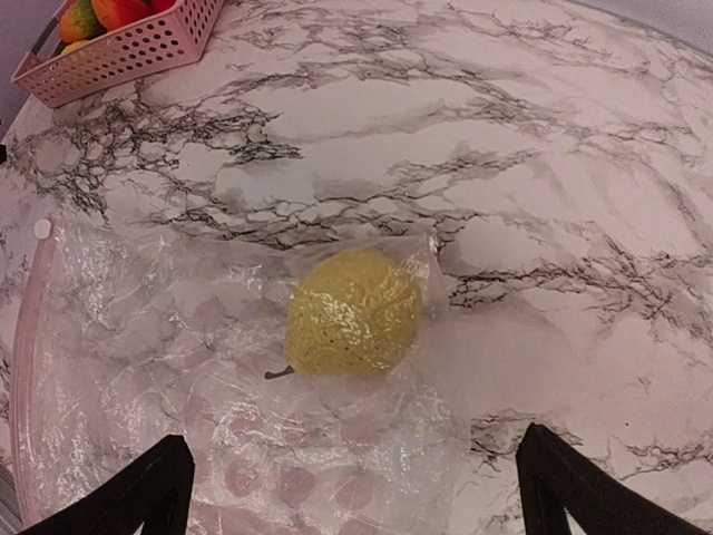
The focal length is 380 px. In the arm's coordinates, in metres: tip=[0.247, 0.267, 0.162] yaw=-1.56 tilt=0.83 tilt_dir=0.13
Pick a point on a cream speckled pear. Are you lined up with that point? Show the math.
Cream speckled pear: pixel (354, 309)
Spot straight below the gripper: (381, 423)
Offset right in the picture ≈ -0.009 m
Offset up in the picture ≈ 0.061 m
Picture right, in the arm's axes = (cos(yaw), sin(yaw)) = (cos(-1.56), sin(-1.56)) = (0.011, -1.000)
Picture up, in the arm's axes = (-sin(yaw), cos(yaw)) = (1.000, 0.011)
Move = offset right × picture right + offset up × picture up = -0.009 × (0.011, -1.000) + 0.061 × (1.000, 0.011) = (0.061, 0.010) m
Target = tip + move = (0.247, 0.267) + (0.061, 0.010) = (0.308, 0.277) m
Distance to move = √(0.061² + 0.010²) = 0.062 m
Lined up (within 0.02 m)? 0.062 ≥ 0.02, so no
